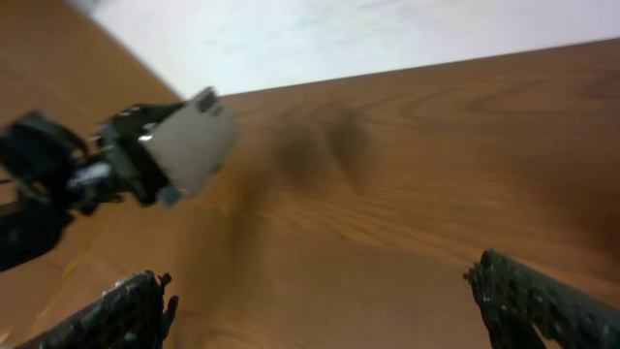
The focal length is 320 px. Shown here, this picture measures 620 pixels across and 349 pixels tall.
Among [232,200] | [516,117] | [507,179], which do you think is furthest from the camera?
[232,200]

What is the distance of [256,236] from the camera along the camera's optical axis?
564 mm

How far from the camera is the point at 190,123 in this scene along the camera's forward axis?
34.2 cm

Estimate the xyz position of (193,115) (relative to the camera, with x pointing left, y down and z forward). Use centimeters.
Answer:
(12.7, -6.4, 35.1)

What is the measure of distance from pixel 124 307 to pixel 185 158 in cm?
26.2

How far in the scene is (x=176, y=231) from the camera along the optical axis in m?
0.699

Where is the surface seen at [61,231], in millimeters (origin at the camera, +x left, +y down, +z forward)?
(275, 65, 348)

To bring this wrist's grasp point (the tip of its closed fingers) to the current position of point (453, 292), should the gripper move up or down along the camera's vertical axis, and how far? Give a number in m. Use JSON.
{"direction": "down", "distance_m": 0.101}

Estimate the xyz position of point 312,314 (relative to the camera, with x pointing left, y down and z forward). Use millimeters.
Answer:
(-7, 194, 429)

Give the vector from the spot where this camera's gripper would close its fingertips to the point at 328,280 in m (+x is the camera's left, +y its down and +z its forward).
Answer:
(-0.031, 0.117, 0.349)

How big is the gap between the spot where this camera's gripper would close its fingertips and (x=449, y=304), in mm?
323

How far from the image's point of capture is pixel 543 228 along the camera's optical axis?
1.126 feet

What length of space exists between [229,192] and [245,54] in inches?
12.99

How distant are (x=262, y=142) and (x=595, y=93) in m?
0.563

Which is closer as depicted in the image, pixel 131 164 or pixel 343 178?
pixel 131 164

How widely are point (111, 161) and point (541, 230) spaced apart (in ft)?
1.586

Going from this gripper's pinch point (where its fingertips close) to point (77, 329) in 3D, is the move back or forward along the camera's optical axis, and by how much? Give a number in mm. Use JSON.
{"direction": "back", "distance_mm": 31}

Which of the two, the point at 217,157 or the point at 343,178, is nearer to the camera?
the point at 217,157

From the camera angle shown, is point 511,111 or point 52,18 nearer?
point 511,111

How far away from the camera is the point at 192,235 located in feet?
2.170

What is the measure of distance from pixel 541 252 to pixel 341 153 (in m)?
0.321

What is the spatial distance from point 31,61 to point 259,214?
73.4 cm

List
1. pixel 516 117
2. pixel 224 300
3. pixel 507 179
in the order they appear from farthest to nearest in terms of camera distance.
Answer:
pixel 224 300 → pixel 516 117 → pixel 507 179

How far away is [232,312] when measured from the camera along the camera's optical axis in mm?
502

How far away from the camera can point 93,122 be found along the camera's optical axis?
35.51 inches

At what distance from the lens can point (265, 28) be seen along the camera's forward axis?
0.648 m

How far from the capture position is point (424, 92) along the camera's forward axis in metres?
0.538
